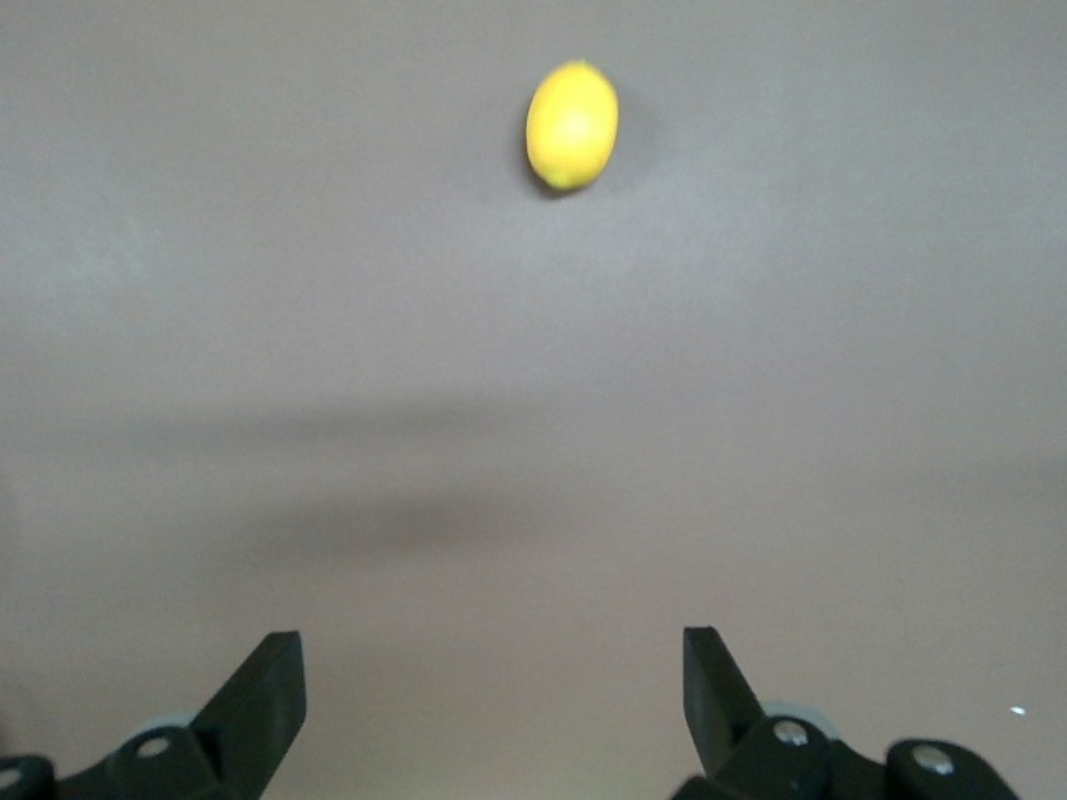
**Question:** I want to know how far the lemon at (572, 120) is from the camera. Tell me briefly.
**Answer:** The range from the camera to the lemon at (572, 120) is 41.8 cm.

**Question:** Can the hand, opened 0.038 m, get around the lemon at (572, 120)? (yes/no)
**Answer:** No.

